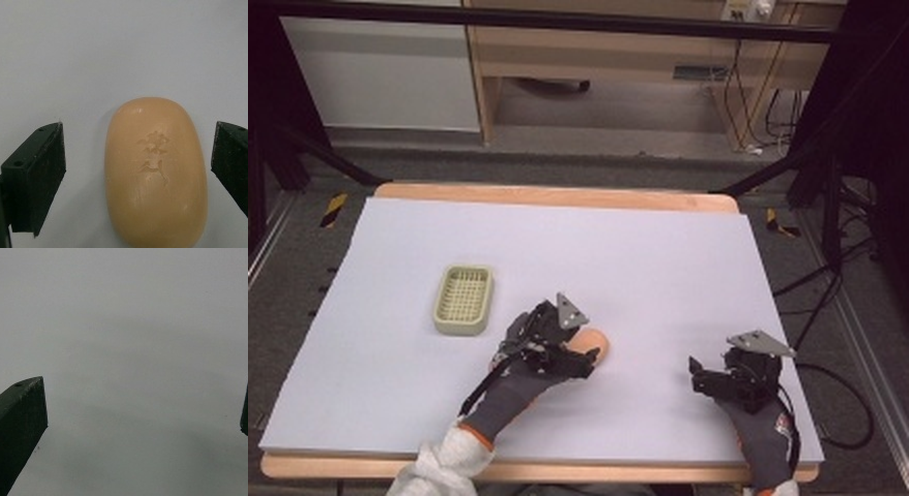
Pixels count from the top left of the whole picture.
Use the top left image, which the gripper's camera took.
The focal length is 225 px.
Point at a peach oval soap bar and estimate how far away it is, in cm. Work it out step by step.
Location: (156, 171)
Edges: (104, 172), (204, 172)
Size in the image = 204 - 104 = 100 px
Physical size ≈ 5.6 cm
Depth = focal length · physical size / size in the image = 225 · 5.6 / 100 = 12.6 cm
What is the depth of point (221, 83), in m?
0.173
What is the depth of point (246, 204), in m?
0.078
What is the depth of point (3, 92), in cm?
18.1
